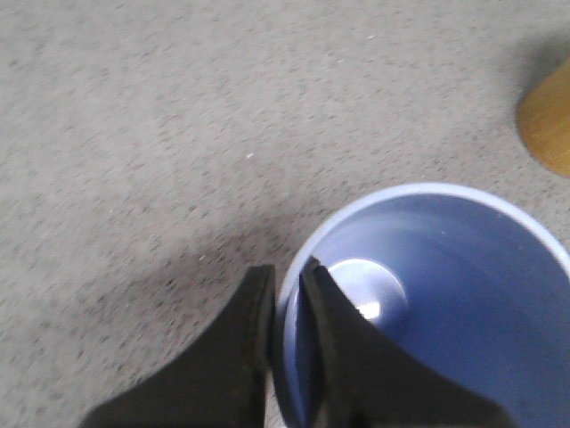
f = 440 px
Query: For this image, determine the depth of the bamboo holder near (548, 129). Answer in m.
Result: 0.303
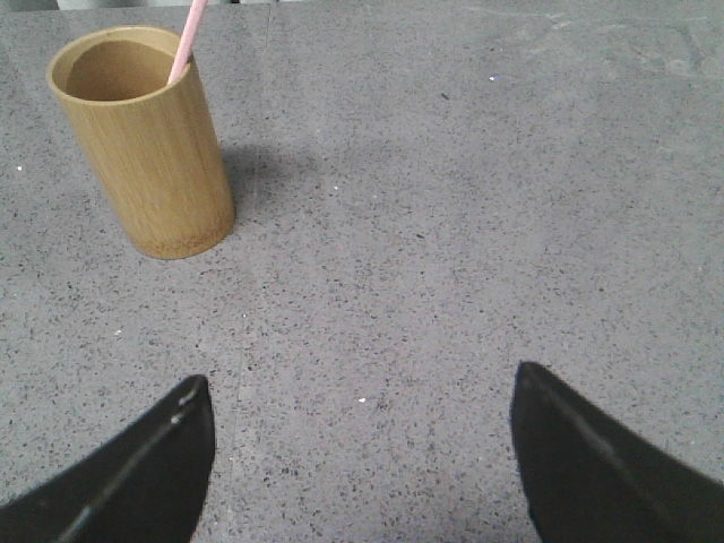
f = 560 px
Query: For this image, determine the depth of the bamboo holder near (147, 147). Answer in m.
Result: 0.311
